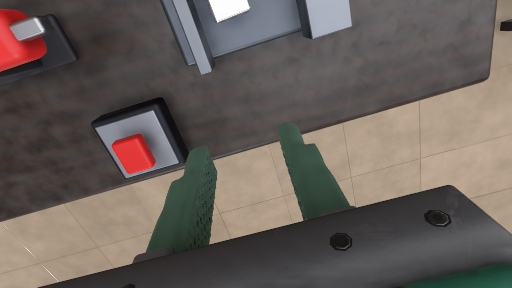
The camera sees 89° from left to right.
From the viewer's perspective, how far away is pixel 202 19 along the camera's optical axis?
0.407 m

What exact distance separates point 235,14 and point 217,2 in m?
0.026

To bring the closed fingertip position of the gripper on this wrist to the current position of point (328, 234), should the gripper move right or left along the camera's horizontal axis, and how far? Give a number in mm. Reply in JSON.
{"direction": "right", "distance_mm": 22}

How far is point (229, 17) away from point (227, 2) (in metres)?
0.017

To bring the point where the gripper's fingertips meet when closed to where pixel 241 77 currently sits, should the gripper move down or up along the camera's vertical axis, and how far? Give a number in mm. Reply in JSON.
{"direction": "up", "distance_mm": 125}

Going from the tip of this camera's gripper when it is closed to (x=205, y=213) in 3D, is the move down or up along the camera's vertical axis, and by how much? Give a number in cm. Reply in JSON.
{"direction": "down", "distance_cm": 2.8}

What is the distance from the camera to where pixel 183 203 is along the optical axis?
10.6 centimetres

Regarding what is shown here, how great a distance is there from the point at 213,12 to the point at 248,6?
45 millimetres

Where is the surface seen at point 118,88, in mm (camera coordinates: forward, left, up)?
(475, 250, 101)

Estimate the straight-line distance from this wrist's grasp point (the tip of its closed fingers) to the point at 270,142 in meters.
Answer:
0.390

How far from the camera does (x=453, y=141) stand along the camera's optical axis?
1444 mm

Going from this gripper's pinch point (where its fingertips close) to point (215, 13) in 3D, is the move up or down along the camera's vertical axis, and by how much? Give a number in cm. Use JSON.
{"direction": "up", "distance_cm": 17.0}

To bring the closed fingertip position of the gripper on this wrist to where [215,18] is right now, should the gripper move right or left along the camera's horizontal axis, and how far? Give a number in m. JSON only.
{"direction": "left", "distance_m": 0.046}

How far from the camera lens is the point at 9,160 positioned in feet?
1.718

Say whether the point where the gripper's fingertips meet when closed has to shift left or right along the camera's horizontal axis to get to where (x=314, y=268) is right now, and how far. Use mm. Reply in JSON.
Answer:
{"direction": "right", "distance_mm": 18}

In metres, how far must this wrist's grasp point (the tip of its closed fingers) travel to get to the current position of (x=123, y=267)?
0.094

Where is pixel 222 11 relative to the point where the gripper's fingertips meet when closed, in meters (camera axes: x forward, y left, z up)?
(0.181, 0.037, 0.172)

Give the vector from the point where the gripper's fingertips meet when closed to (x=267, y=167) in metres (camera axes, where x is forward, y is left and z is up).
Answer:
(1.296, -0.070, -0.127)

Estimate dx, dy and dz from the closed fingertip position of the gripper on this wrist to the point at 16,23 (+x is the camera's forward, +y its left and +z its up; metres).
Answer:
(0.118, 0.242, 0.128)

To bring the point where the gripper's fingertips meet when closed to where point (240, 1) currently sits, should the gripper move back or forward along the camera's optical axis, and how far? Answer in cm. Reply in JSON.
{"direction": "forward", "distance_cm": 17.7}
